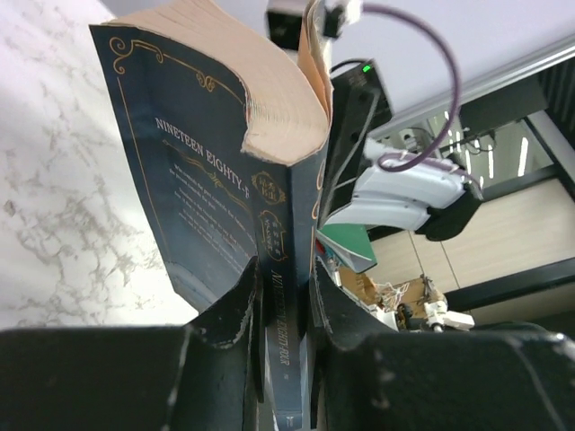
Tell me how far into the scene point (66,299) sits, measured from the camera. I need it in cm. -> About 29.2 centimeters.
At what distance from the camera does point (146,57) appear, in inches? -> About 5.3 inches.
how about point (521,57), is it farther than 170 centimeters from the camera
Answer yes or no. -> No.
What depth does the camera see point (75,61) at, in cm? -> About 39.7 centimeters.
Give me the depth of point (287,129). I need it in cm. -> About 9.1 centimeters.
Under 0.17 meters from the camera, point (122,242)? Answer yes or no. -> No.
